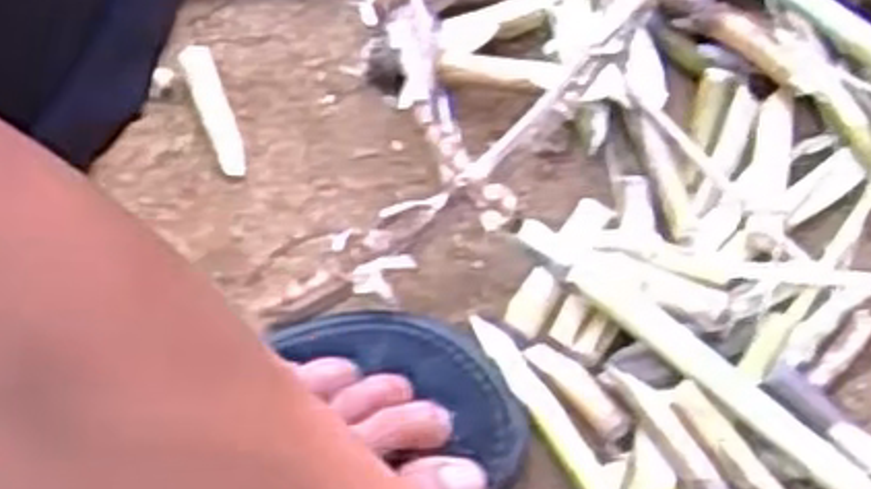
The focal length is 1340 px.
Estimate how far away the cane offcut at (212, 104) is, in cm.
63.4
